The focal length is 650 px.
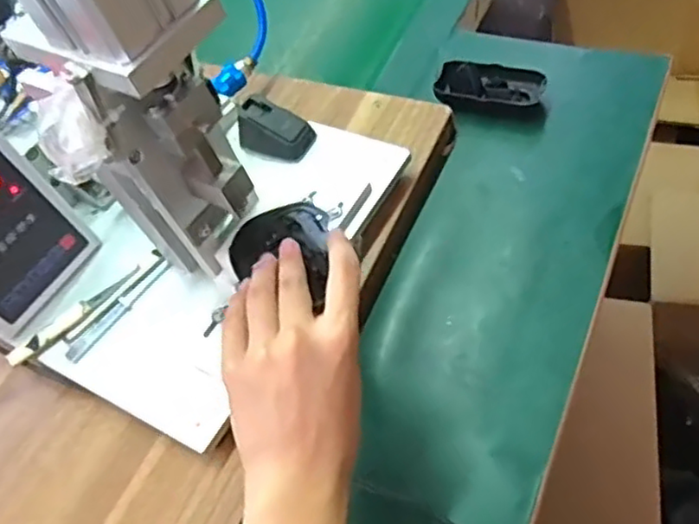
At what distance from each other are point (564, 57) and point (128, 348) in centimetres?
50.9

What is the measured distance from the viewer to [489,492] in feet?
1.49

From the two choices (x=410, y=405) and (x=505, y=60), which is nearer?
(x=410, y=405)

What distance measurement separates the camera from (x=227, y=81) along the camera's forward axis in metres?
0.66

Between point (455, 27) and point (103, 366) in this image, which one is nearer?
point (103, 366)

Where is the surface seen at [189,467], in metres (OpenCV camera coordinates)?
(-0.112, 0.147, 0.486)

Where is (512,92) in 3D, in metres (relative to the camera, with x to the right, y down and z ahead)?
(0.164, -0.169, 0.637)

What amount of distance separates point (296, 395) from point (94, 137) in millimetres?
184

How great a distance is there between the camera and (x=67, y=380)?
1.760 feet

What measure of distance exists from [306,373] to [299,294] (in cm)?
5.7

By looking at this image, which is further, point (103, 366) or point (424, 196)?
point (424, 196)

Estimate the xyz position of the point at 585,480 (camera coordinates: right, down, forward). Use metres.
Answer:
(0.286, 0.265, 0.766)

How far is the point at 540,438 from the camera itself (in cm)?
46.7

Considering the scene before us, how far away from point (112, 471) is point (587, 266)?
40.3 cm

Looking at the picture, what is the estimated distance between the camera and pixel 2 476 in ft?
1.73

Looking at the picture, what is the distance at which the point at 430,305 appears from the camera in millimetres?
552

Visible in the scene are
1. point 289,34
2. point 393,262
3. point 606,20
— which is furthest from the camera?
point 606,20

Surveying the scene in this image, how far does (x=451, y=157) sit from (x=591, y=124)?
0.460 feet

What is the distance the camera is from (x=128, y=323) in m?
0.55

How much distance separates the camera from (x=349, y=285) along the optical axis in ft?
1.25

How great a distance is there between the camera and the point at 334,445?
0.37 meters

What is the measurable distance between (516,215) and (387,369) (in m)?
0.18

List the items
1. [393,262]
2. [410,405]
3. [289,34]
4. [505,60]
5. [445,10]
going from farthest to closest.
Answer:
[289,34] → [445,10] → [505,60] → [393,262] → [410,405]
